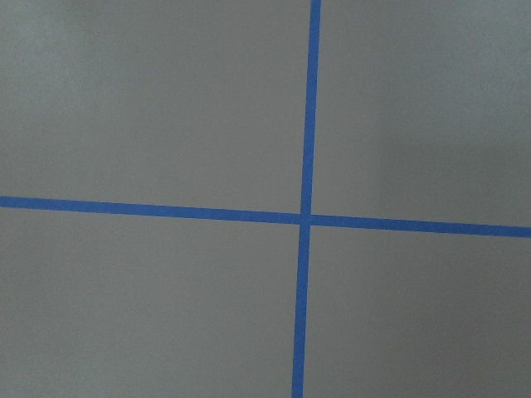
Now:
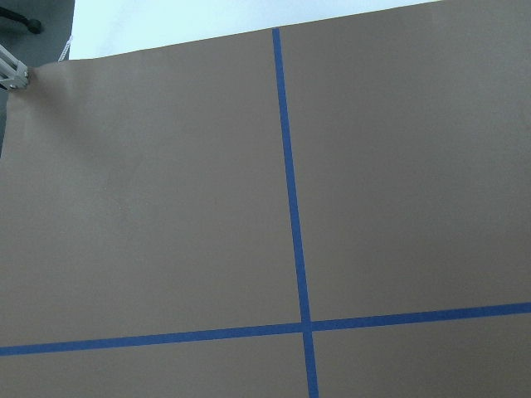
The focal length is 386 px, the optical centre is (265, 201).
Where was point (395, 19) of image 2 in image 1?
out of view
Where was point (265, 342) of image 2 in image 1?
[256, 229]
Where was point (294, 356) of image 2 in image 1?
[287, 248]
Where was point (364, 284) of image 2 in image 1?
[377, 183]
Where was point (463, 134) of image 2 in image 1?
[518, 34]
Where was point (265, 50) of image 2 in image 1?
out of view
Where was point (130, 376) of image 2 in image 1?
[88, 246]
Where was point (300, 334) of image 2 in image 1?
[297, 226]
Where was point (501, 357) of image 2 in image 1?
[500, 278]
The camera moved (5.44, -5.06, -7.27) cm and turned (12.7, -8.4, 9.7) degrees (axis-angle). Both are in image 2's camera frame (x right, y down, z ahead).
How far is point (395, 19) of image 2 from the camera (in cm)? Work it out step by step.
Match in image 1: out of view, so can't triangulate
Depth by eye ≈ 51.5 cm
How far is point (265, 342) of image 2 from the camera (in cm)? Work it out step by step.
Match in image 1: (256, 229)
Lens distortion: small
With the camera's turn undone = (256, 229) rotated by (-12.7, 8.4, -9.7) degrees = (326, 315)
Disparity in x = 326 − 265 = 61 px
Pixels from centre = 326 − 265 = 61 px
Depth = (focal length × move right − pixels from centre × move ahead) / disparity = (386 × 5.44 − 61 × (-7.27)) / 61 = (2099.84 − (-443.47)) / 61 = 2543.31 / 61 = 41.7 cm
